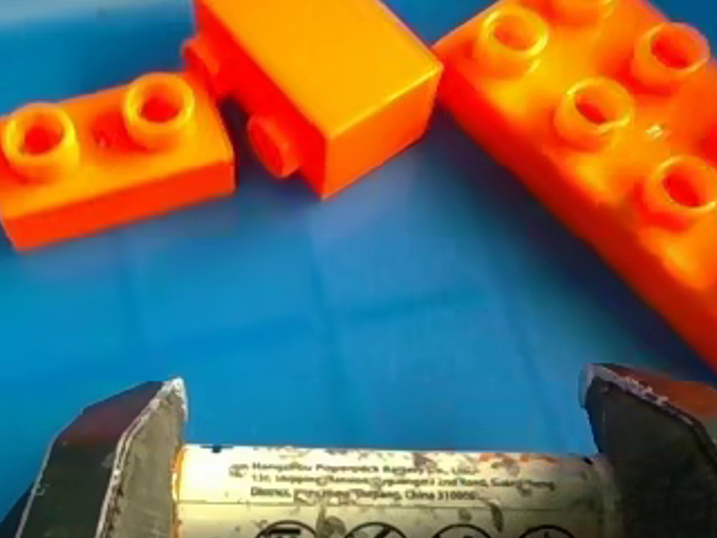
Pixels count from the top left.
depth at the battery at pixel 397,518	9.0 centimetres
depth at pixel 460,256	11.7 centimetres
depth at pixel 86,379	10.4 centimetres
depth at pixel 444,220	11.9 centimetres
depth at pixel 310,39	11.3 centimetres
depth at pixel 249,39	11.2 centimetres
